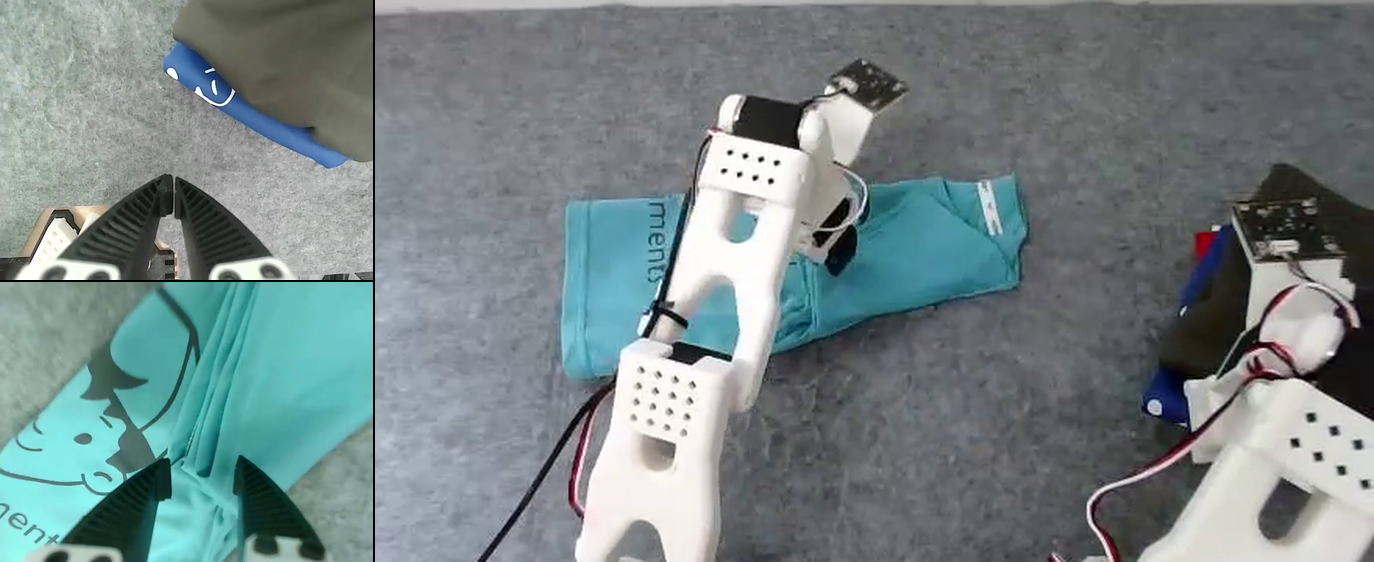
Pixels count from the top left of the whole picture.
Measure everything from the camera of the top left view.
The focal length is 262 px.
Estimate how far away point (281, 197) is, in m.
0.27
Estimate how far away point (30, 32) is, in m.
0.20
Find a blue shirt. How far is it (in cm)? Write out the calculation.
Position in the image: (256, 119)
Endpoints: (168, 55), (335, 166)
Size in pixels = sqrt((335 - 168)^2 + (166 - 55)^2) = 201 px
True size: about 14.3 cm
Depth = focal length * true size / size in pixels = 262 * 14.3 / 201 = 18.6 cm
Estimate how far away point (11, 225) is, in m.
0.25
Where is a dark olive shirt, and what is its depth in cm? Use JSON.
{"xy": [280, 58], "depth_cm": 15.3}
